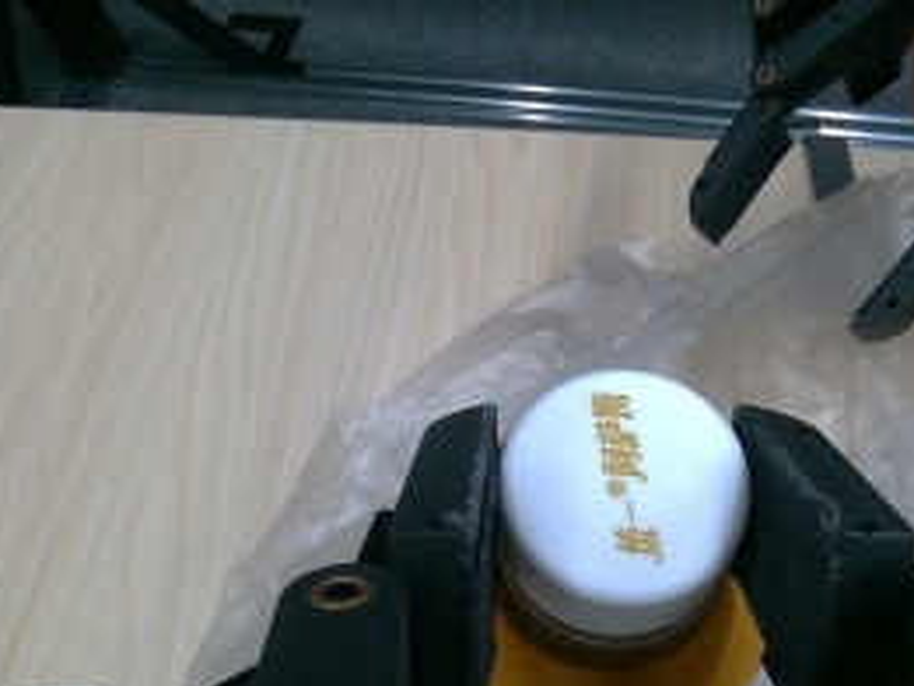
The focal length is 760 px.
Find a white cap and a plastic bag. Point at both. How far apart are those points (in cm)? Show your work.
White cap: at (625, 460), depth ~ 9.4 cm
Plastic bag: at (733, 323), depth ~ 32.7 cm
Gap in the image plane ~ 8.4 cm
Depth gap = 32.7 - 9.4 = 23.3 cm
Distance = sqrt(gap in the image plane**2 + depth gap**2) = sqrt(8.4**2 + 23.3**2) = 24.8 cm
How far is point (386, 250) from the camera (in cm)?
36.5
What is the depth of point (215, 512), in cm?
30.9
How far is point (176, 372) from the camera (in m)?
0.339
